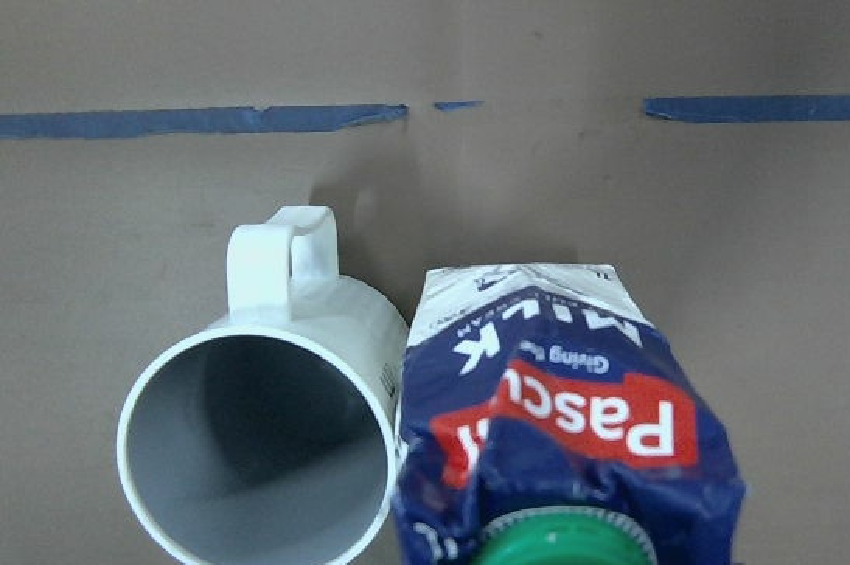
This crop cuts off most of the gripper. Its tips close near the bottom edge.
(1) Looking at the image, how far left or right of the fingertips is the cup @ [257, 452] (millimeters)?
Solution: Looks like 109 mm to the left.
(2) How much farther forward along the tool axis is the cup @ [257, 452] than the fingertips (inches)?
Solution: 4.8 in.
